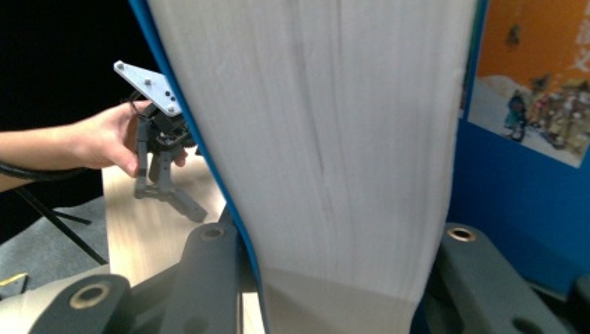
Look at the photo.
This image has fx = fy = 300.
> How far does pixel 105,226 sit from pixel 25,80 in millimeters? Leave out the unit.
830
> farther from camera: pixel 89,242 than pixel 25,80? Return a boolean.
true
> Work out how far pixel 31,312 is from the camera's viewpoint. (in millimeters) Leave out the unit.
333
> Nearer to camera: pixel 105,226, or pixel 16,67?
pixel 16,67
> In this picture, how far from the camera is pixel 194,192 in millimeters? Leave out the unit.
370
